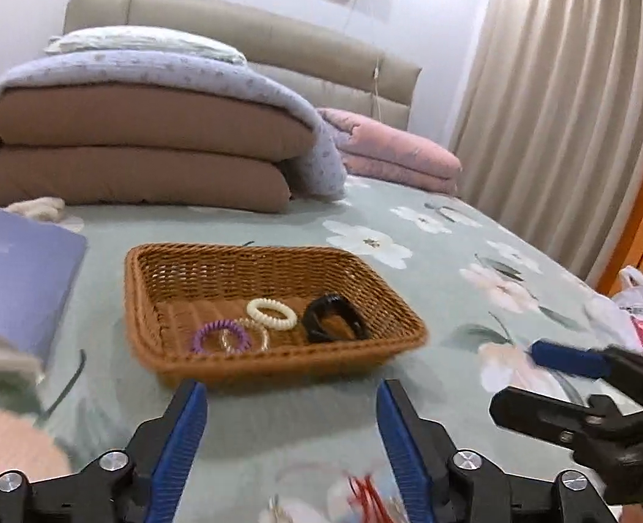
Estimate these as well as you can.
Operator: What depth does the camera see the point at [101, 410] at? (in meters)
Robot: 0.248 m
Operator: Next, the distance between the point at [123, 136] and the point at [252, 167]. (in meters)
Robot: 0.264 m
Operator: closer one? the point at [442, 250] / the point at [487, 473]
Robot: the point at [487, 473]
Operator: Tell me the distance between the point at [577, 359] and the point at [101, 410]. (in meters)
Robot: 0.348 m
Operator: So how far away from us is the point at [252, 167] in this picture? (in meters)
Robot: 0.732 m
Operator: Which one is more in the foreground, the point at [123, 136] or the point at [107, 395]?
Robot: the point at [107, 395]
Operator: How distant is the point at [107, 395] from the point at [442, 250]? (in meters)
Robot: 0.786 m
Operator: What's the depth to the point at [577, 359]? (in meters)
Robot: 0.193 m
